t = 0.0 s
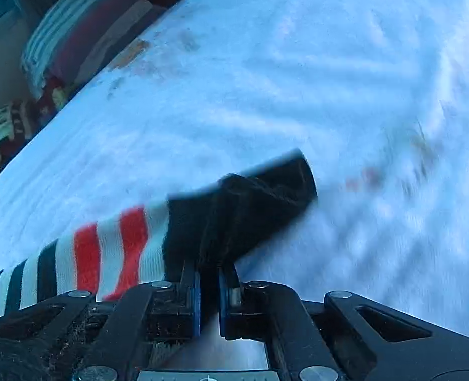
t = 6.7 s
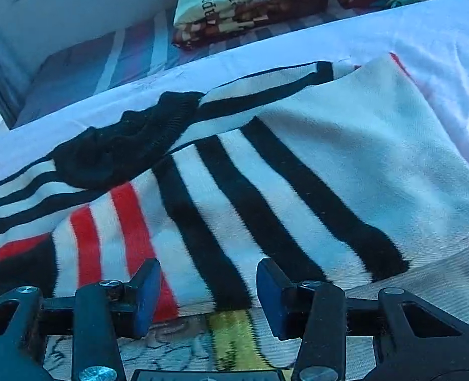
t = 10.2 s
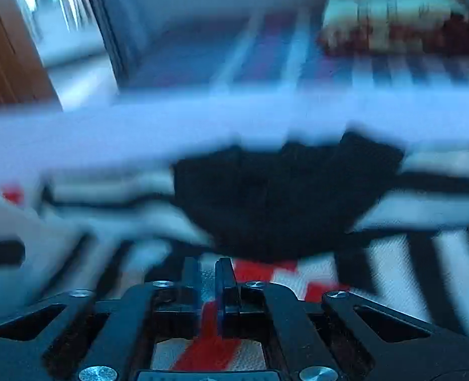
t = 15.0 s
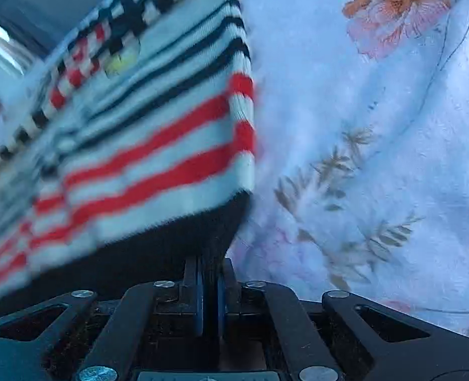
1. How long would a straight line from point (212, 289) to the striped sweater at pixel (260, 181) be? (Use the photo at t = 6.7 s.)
8.0 cm
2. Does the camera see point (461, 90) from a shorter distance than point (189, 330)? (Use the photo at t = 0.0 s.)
no
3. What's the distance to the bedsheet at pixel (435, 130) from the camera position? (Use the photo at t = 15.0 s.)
14.0 cm
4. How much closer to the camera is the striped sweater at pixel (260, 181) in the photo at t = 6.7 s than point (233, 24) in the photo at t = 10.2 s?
117.9 cm
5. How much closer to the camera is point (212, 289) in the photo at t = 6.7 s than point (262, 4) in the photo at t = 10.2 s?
129.2 cm
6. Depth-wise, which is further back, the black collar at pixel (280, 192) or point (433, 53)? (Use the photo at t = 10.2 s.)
point (433, 53)
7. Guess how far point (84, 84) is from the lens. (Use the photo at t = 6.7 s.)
122.4 cm
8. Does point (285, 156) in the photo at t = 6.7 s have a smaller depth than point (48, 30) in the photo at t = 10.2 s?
yes
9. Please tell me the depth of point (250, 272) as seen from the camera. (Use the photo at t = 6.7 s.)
19.8 cm
